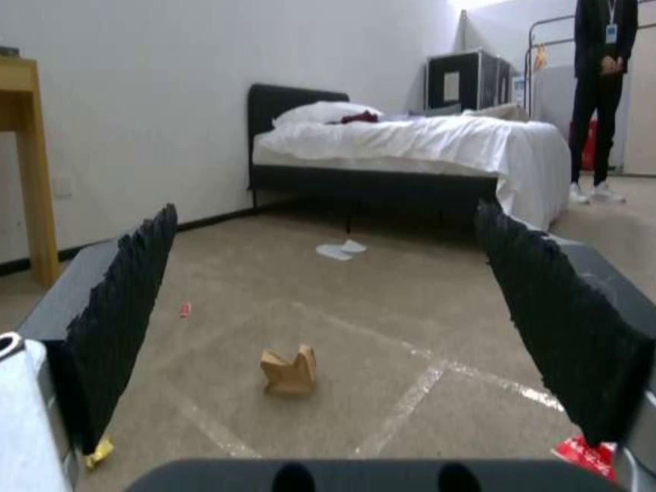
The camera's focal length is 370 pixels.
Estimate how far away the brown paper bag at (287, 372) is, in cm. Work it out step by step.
Physical size ≈ 13.4 cm
Edges: (265, 376), (315, 368)
Apparent size = √((315 - 265)² + (376 - 368)²) = 51 px
Depth = focal length · physical size / apparent size = 370 · 13.4 / 51 = 97.2 cm
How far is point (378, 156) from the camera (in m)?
2.290
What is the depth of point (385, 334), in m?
1.249
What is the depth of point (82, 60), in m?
2.137
